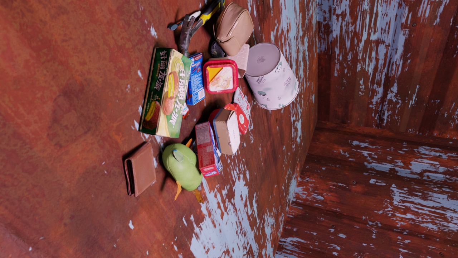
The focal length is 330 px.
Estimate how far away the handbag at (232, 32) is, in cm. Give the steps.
Edges: (246, 9), (223, 50)
Physical span ≈ 16.3 cm
Span in the image = sqrt((246 - 223)^2 + (50 - 9)^2) = 47 px
Distance from the camera = focal length * physical span / span in the image = 330 * 16.3 / 47 = 114.4 cm
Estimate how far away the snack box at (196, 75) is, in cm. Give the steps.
Edges: (198, 52), (194, 104)
Physical span ≈ 17.3 cm
Span in the image = sqrt((198 - 194)^2 + (104 - 52)^2) = 52 px
Distance from the camera = focal length * physical span / span in the image = 330 * 17.3 / 52 = 109.8 cm
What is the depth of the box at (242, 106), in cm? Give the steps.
Edges: (236, 88), (248, 128)
Physical span ≈ 19.2 cm
Span in the image = sqrt((248 - 236)^2 + (128 - 88)^2) = 42 px
Distance from the camera = focal length * physical span / span in the image = 330 * 19.2 / 42 = 150.9 cm
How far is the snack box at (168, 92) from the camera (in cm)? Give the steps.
Edges: (173, 49), (157, 135)
Physical span ≈ 24.7 cm
Span in the image = sqrt((173 - 157)^2 + (135 - 49)^2) = 87 px
Distance from the camera = focal length * physical span / span in the image = 330 * 24.7 / 87 = 93.7 cm
